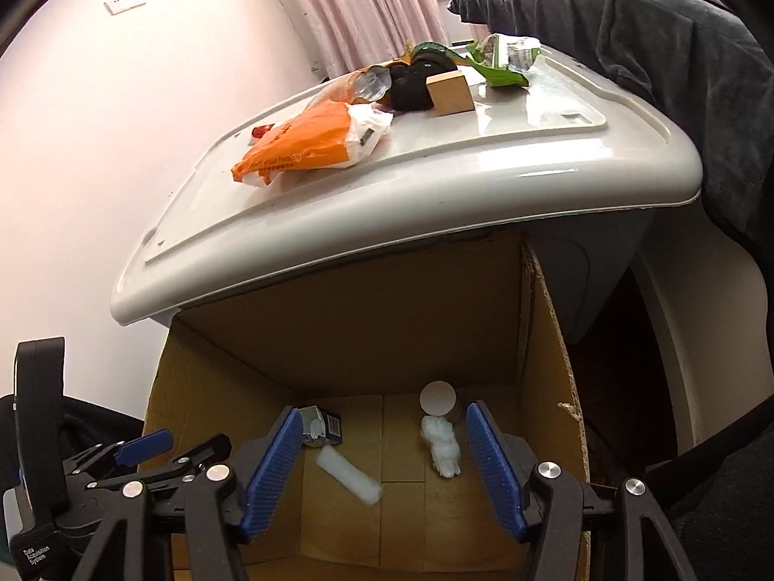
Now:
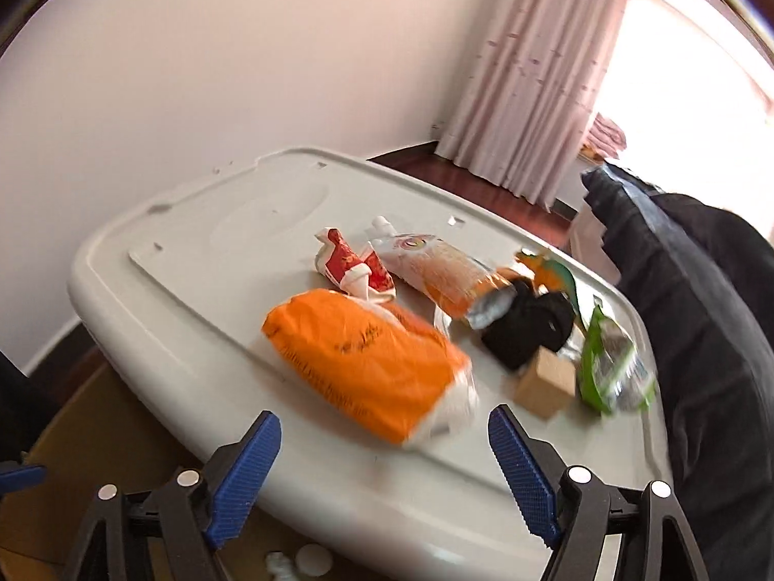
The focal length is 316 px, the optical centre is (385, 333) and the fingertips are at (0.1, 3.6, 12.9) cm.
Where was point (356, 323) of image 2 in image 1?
[277, 130]
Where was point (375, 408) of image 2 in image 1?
[313, 146]
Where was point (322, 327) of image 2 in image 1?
[260, 144]
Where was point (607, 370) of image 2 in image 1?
[492, 58]
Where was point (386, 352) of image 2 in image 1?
[299, 123]
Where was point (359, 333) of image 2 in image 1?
[281, 129]
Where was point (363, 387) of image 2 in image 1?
[298, 142]
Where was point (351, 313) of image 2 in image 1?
[273, 130]
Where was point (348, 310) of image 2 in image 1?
[271, 132]
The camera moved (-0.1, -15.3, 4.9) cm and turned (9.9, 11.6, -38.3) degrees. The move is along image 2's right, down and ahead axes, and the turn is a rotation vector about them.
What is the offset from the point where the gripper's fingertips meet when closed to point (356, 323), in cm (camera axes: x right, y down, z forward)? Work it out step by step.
In image 1: (277, 130)
Lens distortion: too large to triangulate
Depth ≈ 16.9 cm
Right of the camera = (x - centre x) · depth / focal length = (356 - 385) · 16.9 / 316 = -1.6 cm
Down from the camera = (y - centre y) · depth / focal length = (323 - 333) · 16.9 / 316 = -0.5 cm
Offset = (right, down, depth) - fingertips = (-1.6, -0.5, 16.9) - (0.1, 3.6, 12.9) = (-1.7, -4.1, 4.0) cm
Between the fingers? no
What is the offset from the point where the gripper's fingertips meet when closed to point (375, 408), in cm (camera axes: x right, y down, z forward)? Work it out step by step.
In image 1: (313, 146)
Lens distortion: too large to triangulate
Depth ≈ 15.6 cm
Right of the camera = (x - centre x) · depth / focal length = (375 - 385) · 15.6 / 316 = -0.5 cm
Down from the camera = (y - centre y) · depth / focal length = (408 - 333) · 15.6 / 316 = 3.7 cm
Offset = (right, down, depth) - fingertips = (-0.5, 3.7, 15.6) - (0.1, 3.6, 12.9) = (-0.6, 0.1, 2.7) cm
Between the fingers? no
